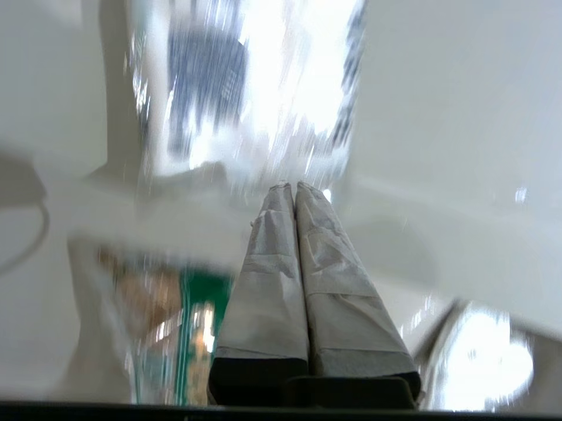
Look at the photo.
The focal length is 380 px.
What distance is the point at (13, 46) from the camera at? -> around 317 millimetres
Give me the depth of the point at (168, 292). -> around 374 millimetres
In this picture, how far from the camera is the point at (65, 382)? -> around 401 millimetres
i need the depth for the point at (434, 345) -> around 620 millimetres
